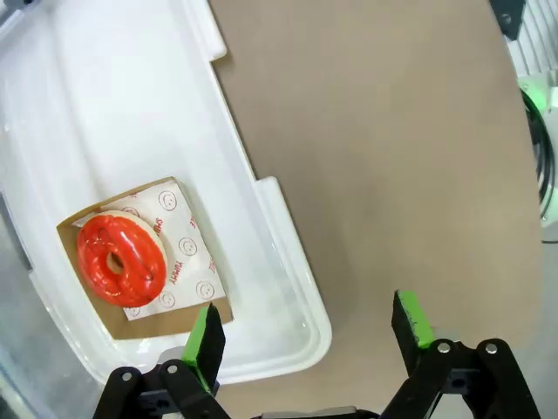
Am I right that point (316, 230) is closer to the camera than point (302, 35), or not? True or false?

False

Can you tell how far point (235, 217) is from the camera? Roughly is fine.

27 centimetres

distance camera point (100, 238)
Roughly is fine.

24 centimetres

Point (147, 222) — depth? Roughly is fine.

27 centimetres

I want to know how far point (320, 33) is from point (147, 222). Roughly is fine.

22 centimetres

dist point (316, 230) to point (371, 113)? Roughly is fine.

11 centimetres

Any idea how far point (100, 238) is from point (235, 217)? Roughly is fine.

12 centimetres

Quick sanity check: point (371, 113) more than 10 centimetres out from the camera? True or false?

True

